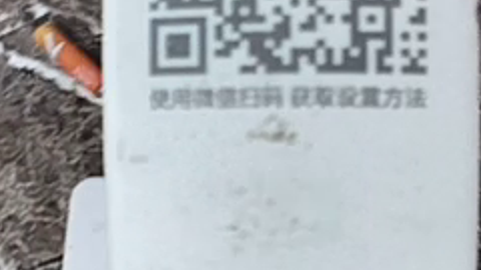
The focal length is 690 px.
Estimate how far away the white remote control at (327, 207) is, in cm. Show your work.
Physical size ≈ 3.4 cm
Endpoints: (107, 207), (477, 207)
Apparent size = 477 − 107 = 370 px
Depth = focal length × physical size ÷ apparent size = 690 × 3.4 ÷ 370 = 6.3 cm
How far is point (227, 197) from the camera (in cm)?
6.1
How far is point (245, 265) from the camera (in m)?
0.062
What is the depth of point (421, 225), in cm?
6.1
